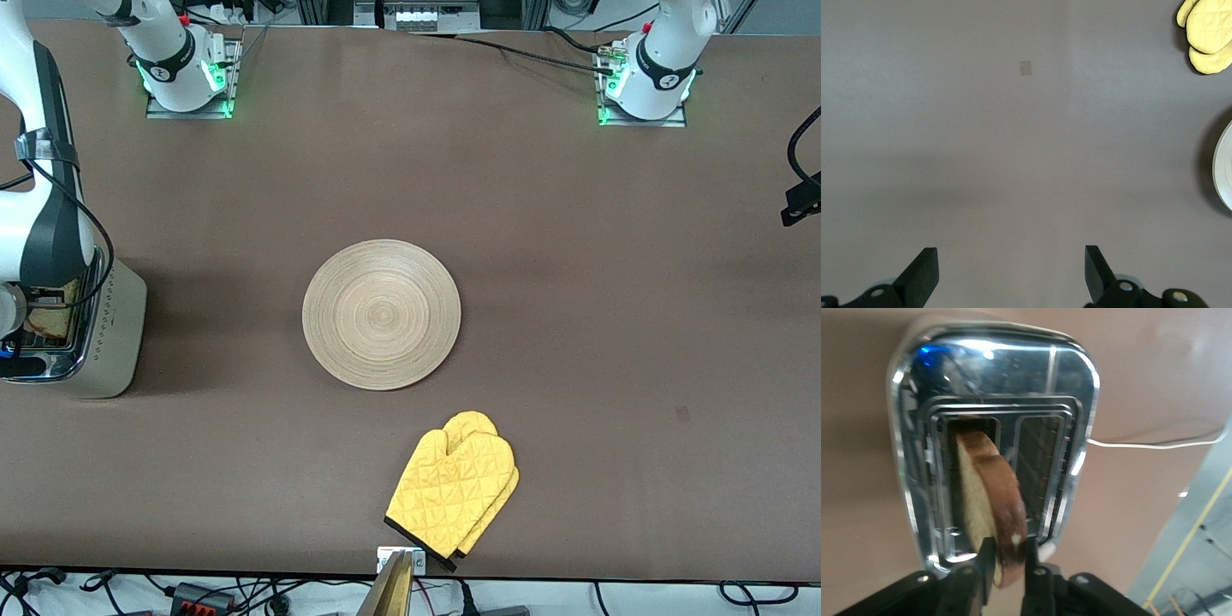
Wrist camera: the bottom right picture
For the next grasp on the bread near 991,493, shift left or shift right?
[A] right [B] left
[B]
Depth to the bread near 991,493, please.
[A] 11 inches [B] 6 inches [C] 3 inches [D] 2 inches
[B]
